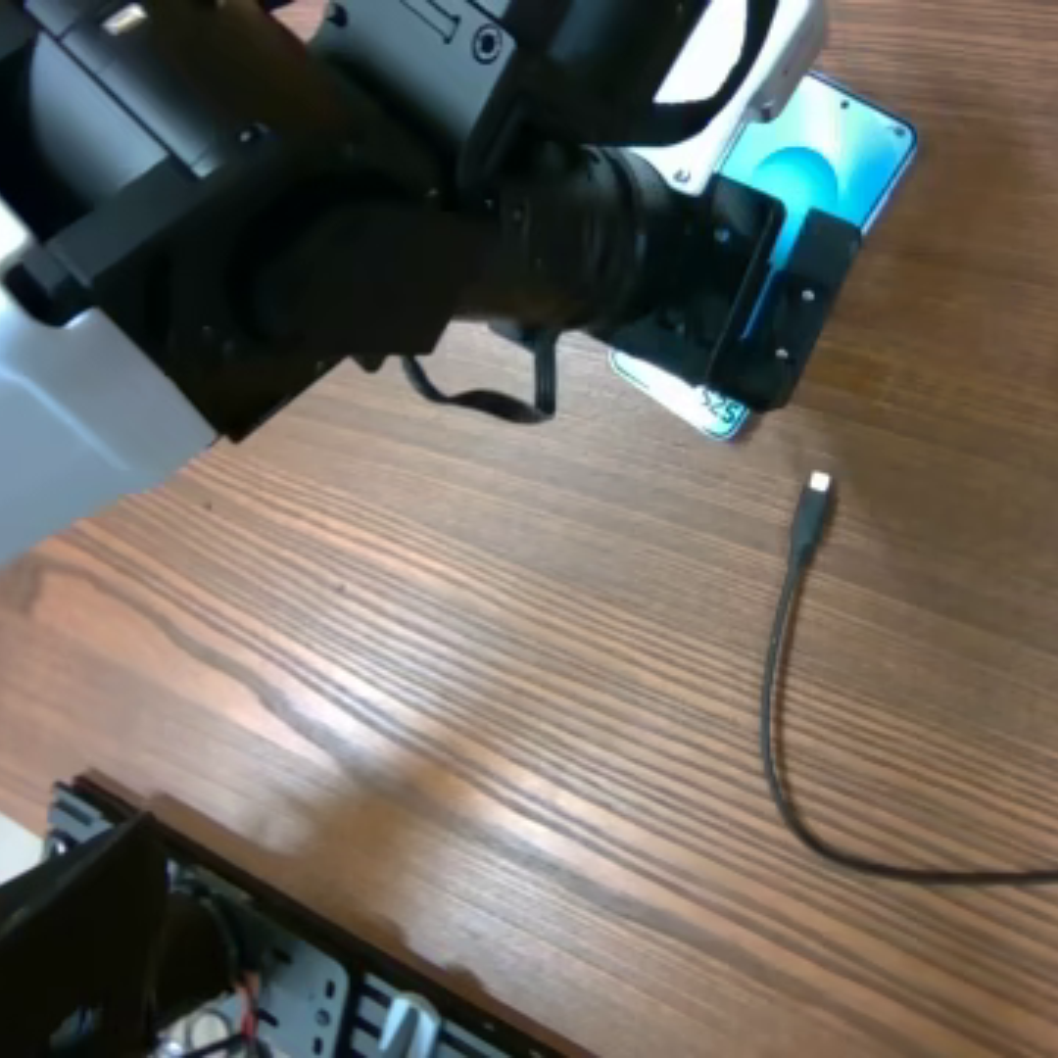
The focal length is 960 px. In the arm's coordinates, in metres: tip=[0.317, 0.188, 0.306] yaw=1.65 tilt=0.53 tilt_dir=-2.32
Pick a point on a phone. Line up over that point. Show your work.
Phone: pixel (827, 157)
Spot straight below the gripper: (918, 580)
Offset right in the image ≈ -0.038 m
Offset up in the image ≈ 0.172 m
Image right, in the arm's axes = (cos(yaw), sin(yaw)) = (cos(1.65), sin(1.65)) = (-0.079, 0.997)
Image up, in the arm's axes = (-sin(yaw), cos(yaw)) = (-0.997, -0.079)
Move = offset right · image right + offset up · image up = -0.038 · (-0.079, 0.997) + 0.172 · (-0.997, -0.079) = (-0.168, -0.051) m
Goal = tip + move = (0.317, 0.188) + (-0.168, -0.051) = (0.149, 0.137) m
Distance to move = √((-0.168)² + (-0.051)²) = 0.176 m
Lined up to begin with (within 0.02 m)? 0.176 ≥ 0.02, so no
